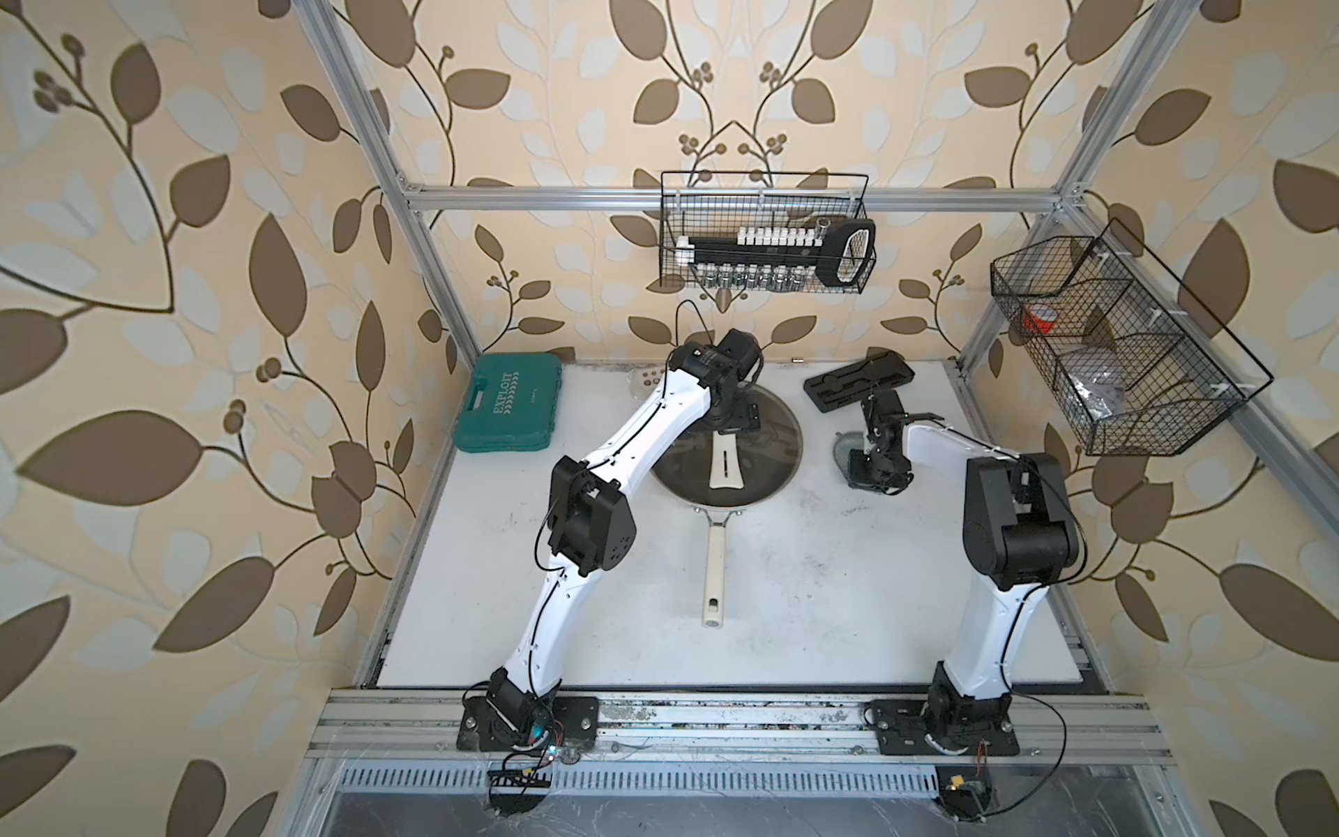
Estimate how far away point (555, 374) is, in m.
1.15
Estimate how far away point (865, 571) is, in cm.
90.7
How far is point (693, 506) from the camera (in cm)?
89.9
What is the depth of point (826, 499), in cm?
99.8
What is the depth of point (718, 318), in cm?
116.9
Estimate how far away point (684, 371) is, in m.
0.66
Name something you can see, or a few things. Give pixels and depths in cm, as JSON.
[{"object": "glass pot lid cream handle", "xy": [717, 471], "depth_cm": 87.1}, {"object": "green plastic tool case", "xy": [515, 399], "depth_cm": 109.2}, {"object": "cream frying pan dark interior", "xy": [718, 504], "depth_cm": 87.6}, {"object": "black white socket set holder", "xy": [757, 259], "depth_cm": 87.2}]
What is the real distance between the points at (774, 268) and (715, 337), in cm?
35.0
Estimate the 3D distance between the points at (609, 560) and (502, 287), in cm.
73.8
